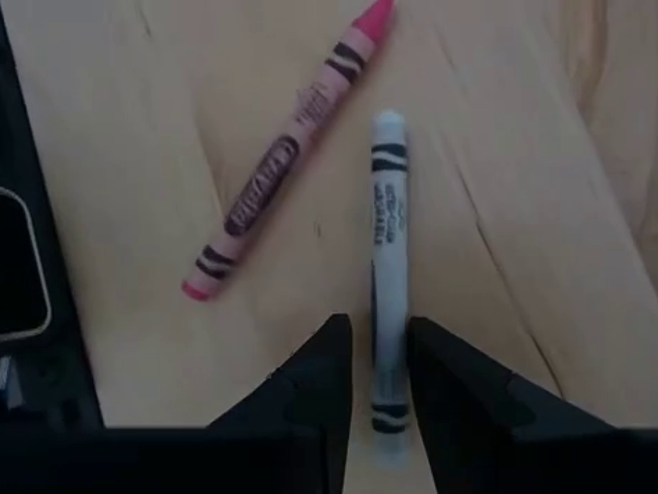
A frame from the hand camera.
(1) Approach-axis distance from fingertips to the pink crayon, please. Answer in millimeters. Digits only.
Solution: 18
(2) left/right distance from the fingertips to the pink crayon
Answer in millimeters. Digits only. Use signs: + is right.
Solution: -6
